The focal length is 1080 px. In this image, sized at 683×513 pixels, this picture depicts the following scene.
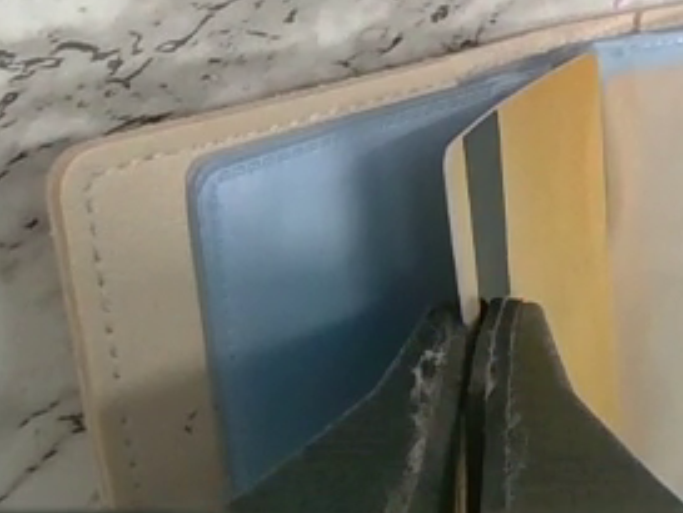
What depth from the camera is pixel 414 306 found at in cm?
16.2

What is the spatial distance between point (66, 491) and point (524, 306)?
0.212ft

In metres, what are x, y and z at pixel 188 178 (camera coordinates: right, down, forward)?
(-0.019, -0.010, 0.143)

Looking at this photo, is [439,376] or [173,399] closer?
[439,376]

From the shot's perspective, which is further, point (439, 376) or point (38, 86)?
point (38, 86)

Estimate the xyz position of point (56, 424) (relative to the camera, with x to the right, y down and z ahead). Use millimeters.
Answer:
(-35, 21, 149)

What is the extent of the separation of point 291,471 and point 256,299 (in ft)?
0.21

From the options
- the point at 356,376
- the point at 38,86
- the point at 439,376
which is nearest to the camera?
the point at 439,376

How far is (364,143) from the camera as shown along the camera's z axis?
15.2 centimetres

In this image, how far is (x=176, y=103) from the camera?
145 mm

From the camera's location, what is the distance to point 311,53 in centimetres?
15.1

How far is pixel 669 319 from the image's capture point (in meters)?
0.19

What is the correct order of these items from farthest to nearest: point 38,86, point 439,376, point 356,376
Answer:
point 356,376, point 38,86, point 439,376

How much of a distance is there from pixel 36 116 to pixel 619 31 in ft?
0.31

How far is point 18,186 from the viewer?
0.455ft

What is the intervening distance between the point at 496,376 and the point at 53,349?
6.2 centimetres

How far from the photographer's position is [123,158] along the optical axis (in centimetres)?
14.1

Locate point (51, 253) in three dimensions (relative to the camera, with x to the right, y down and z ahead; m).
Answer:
(-0.035, -0.001, 0.142)

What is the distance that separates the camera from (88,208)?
0.458ft

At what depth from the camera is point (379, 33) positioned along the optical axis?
15.5 cm

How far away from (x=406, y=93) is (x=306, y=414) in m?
0.05

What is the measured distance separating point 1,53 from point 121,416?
0.05 m
